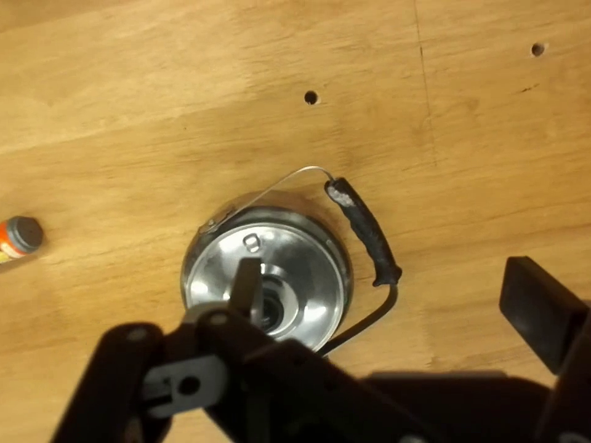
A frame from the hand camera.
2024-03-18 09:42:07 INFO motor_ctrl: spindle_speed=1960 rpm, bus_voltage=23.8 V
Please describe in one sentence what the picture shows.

The picture shows a metal kettle with a black-gripped handle on a wooden surface, with a small orange canister at the left edge and dark gripper parts in the foreground.

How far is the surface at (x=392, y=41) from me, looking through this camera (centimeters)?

31.1 cm

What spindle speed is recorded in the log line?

1960 rpm

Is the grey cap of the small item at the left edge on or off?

The grey cap is on.

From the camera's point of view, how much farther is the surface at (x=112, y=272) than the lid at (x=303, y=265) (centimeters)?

8.4 cm

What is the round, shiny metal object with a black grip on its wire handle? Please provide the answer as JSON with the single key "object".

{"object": "kettle"}

